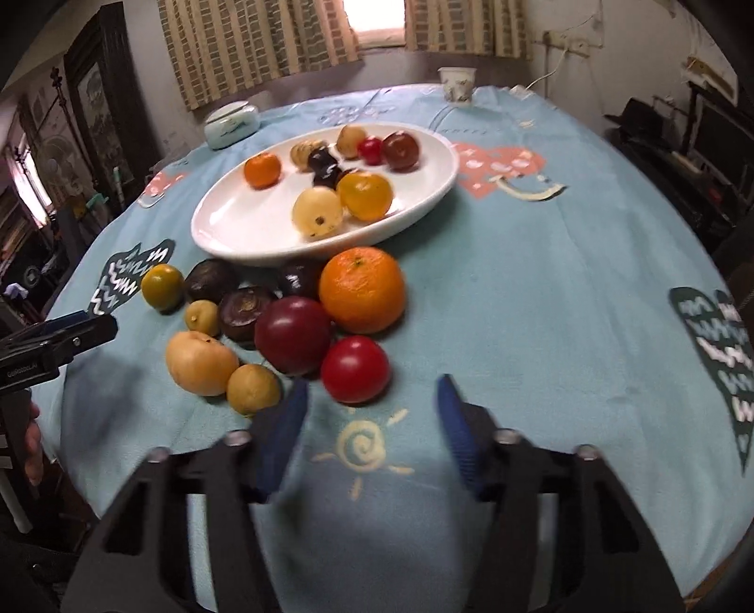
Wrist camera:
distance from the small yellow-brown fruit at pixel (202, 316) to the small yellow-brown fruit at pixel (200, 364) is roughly 5.2 centimetres
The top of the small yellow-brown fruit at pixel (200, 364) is 3.5 centimetres above the work surface.
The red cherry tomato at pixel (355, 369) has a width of 3.1 centimetres.
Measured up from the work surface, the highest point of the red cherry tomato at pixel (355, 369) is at 2.2 centimetres.
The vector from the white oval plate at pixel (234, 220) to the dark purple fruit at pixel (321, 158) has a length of 10.8 centimetres.
